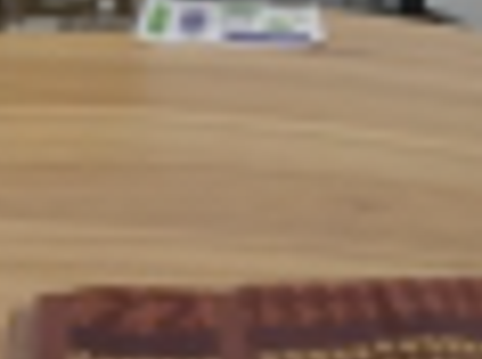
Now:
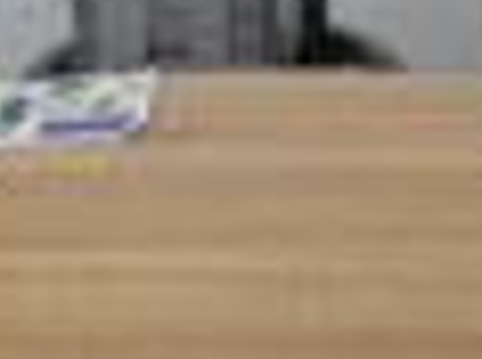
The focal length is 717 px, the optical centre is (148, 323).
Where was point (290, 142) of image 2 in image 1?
[441, 70]
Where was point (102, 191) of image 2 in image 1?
[296, 83]
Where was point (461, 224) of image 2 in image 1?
out of view
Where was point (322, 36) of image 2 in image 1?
[419, 14]
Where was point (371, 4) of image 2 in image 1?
out of view
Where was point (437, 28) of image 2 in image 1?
out of view
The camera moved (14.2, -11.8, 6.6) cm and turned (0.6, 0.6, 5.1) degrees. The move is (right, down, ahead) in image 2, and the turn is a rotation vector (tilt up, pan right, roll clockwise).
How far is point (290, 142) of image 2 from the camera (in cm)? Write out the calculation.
Same point in image 1: (441, 70)
Lens distortion: too large to triangulate
Depth by eye: about 57.5 cm
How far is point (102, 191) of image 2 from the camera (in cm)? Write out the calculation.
Same point in image 1: (296, 83)
Lens distortion: too large to triangulate
Depth by eye: about 54.4 cm
